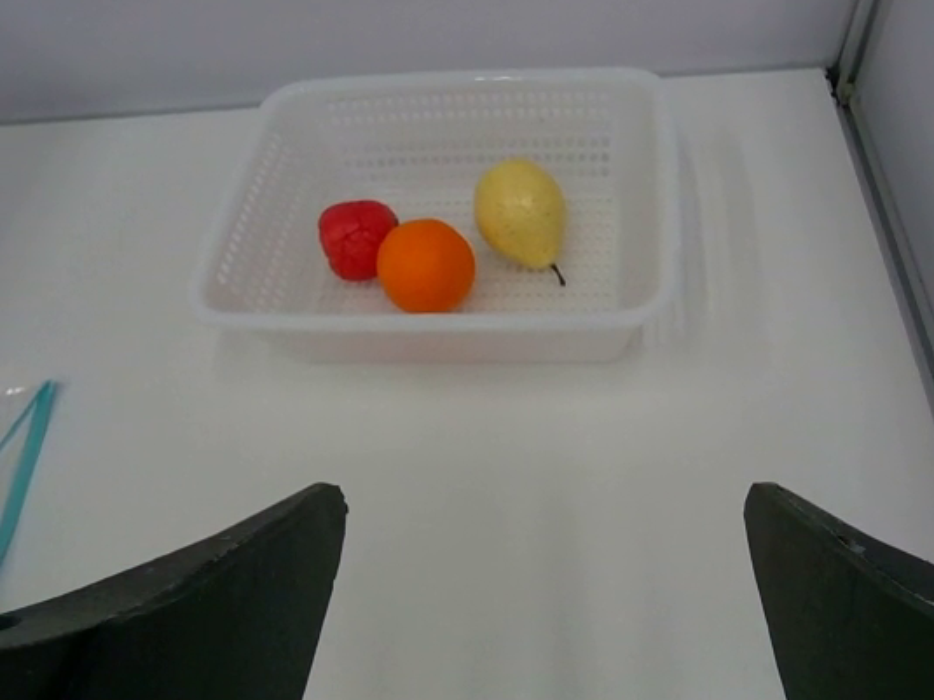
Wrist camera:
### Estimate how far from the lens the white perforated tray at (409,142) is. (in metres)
0.631 metres

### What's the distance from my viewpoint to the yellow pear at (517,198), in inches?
21.4 inches

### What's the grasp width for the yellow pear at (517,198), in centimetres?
7.1 centimetres

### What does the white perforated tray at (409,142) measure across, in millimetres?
344 millimetres

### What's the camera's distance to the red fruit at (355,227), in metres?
0.551 metres

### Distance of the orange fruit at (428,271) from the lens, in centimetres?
52.0 centimetres

